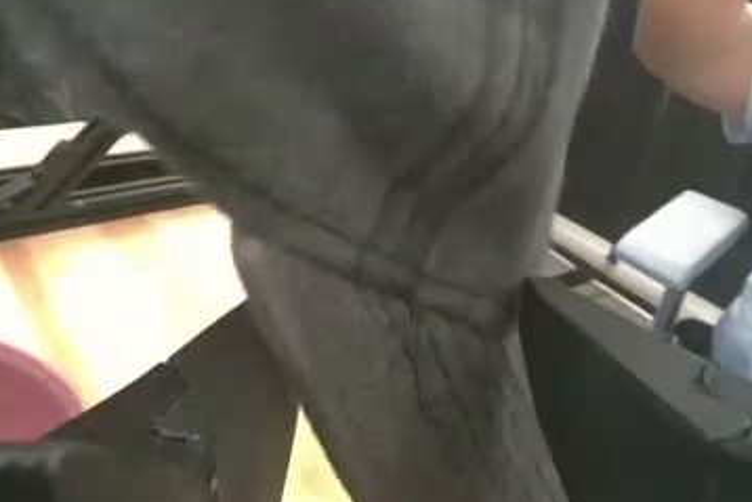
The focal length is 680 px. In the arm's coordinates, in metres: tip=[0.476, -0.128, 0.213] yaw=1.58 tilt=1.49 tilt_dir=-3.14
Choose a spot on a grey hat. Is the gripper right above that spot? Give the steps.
Grey hat: pixel (402, 374)
Spot straight below the gripper: (418, 309)
Error right in the image ≈ -0.002 m
Error up in the image ≈ -0.011 m
Image right, in the arm's axes = (cos(yaw), sin(yaw)) = (cos(1.58), sin(1.58)) = (-0.009, 1.000)
Image up, in the arm's axes = (-sin(yaw), cos(yaw)) = (-1.000, -0.009)
Move = error right * image right + error up * image up = -0.002 * (-0.009, 1.000) + (-0.011) * (-1.000, -0.009) = (0.011, -0.002) m
New position = tip + move = (0.476, -0.128) + (0.011, -0.002) = (0.487, -0.130) m
Distance to move = sqrt(0.011^2 + (-0.002)^2) = 0.011 m
Lined up (within 0.02 m)? 0.011 < 0.02, so yes
